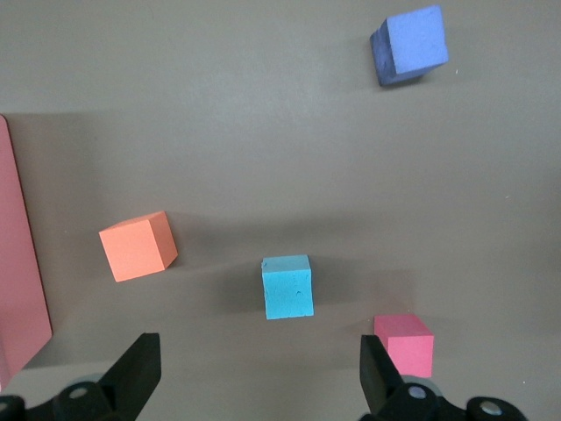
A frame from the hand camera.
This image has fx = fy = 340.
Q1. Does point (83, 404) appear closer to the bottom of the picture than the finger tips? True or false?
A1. True

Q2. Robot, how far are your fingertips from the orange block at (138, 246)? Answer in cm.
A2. 27

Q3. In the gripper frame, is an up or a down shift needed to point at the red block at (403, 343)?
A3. down

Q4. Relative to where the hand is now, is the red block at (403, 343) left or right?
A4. right

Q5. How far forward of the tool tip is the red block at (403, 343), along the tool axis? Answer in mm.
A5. 249

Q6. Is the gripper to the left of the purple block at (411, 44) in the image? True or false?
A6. True

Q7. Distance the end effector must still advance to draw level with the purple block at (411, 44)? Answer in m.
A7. 0.21

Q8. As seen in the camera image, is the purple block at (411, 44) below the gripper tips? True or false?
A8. False

